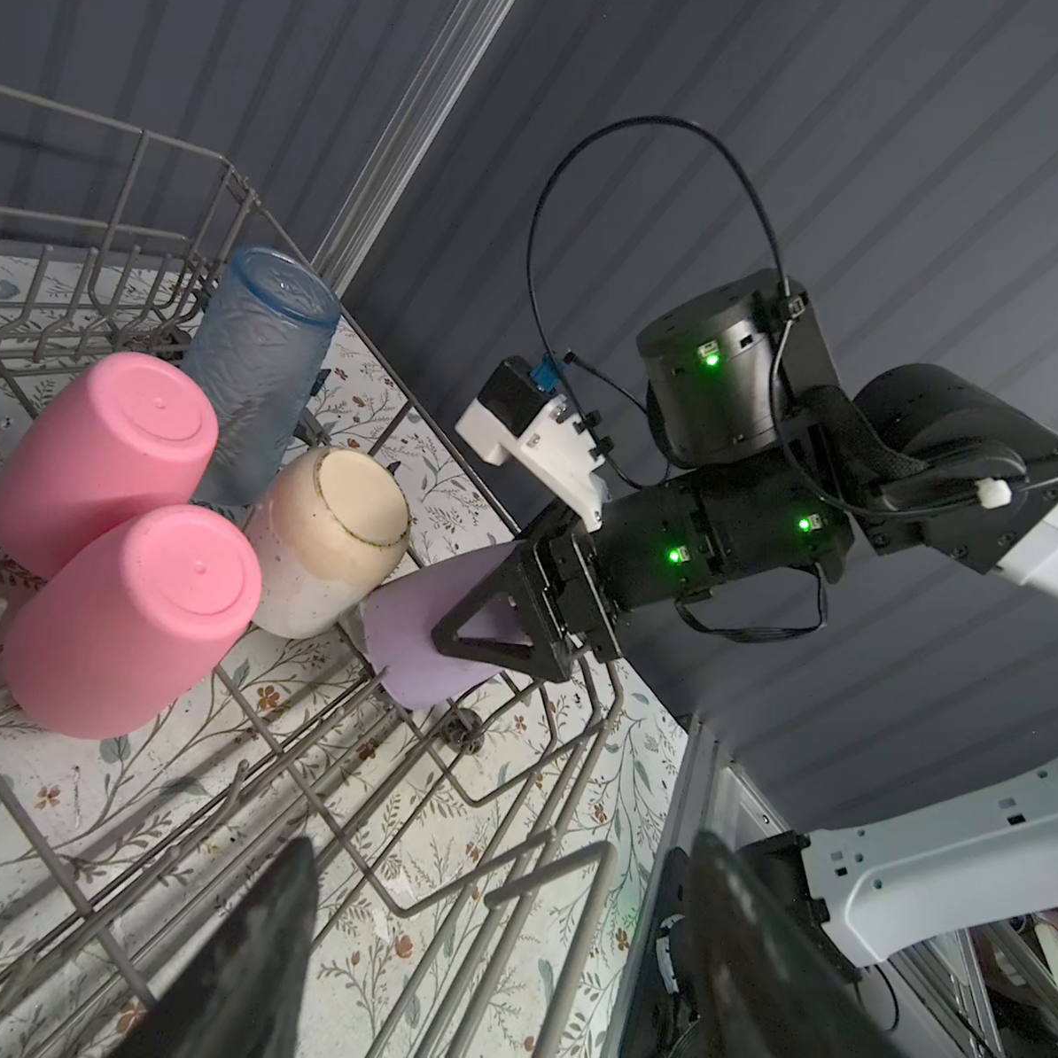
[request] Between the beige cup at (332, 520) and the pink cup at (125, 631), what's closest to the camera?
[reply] The pink cup
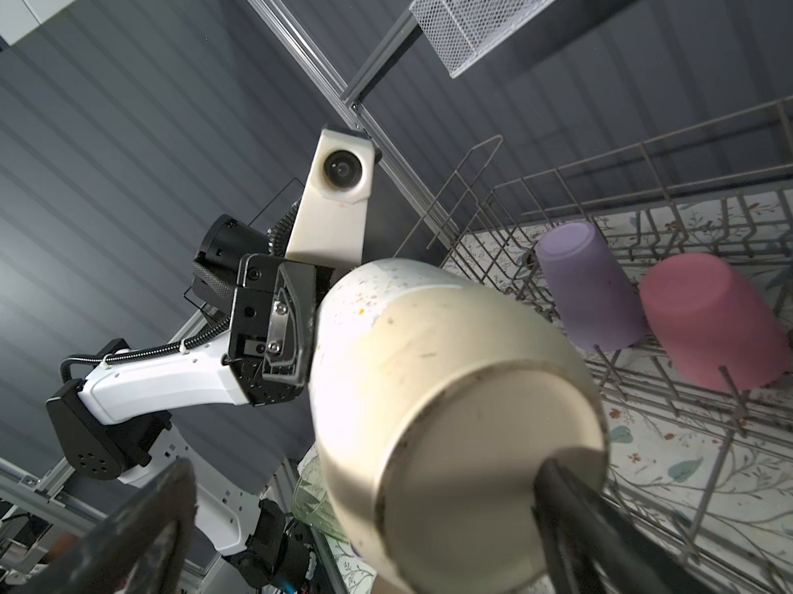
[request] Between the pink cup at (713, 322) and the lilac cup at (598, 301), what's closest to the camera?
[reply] The pink cup
